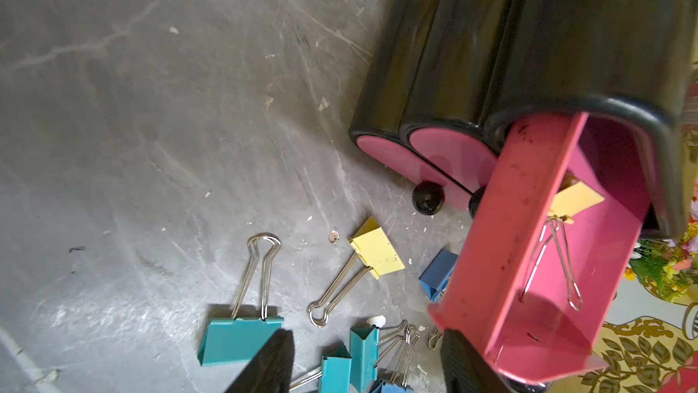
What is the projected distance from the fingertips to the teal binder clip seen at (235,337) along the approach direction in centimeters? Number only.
6
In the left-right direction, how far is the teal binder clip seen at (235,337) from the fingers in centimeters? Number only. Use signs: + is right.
-9
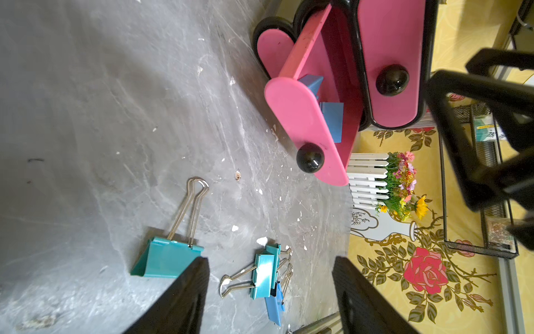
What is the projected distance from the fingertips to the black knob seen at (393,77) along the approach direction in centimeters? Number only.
15
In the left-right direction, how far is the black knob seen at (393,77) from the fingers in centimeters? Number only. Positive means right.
13
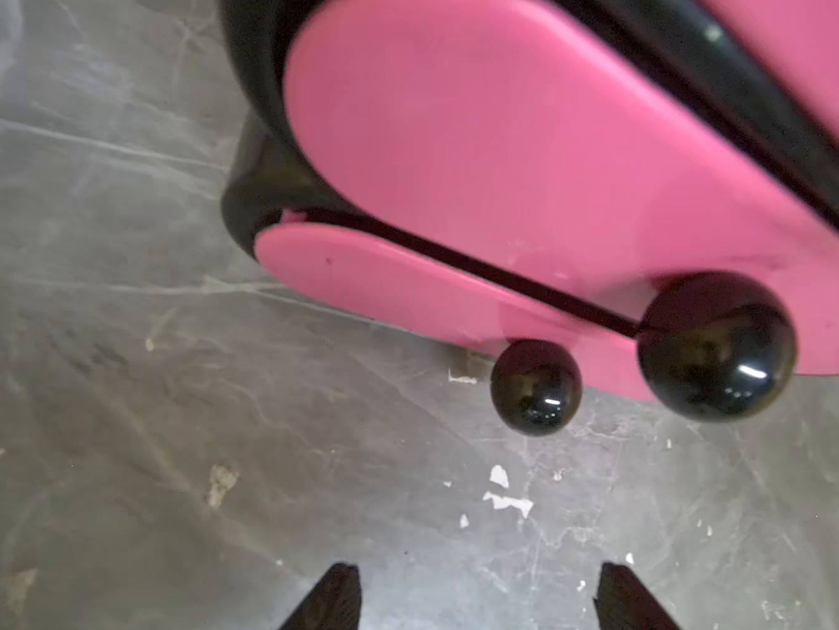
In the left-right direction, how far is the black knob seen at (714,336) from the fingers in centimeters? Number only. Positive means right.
4
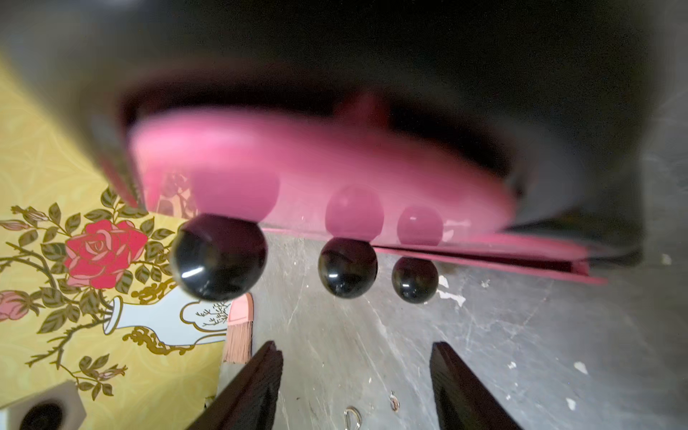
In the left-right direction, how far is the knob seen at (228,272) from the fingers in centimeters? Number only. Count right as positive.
-5
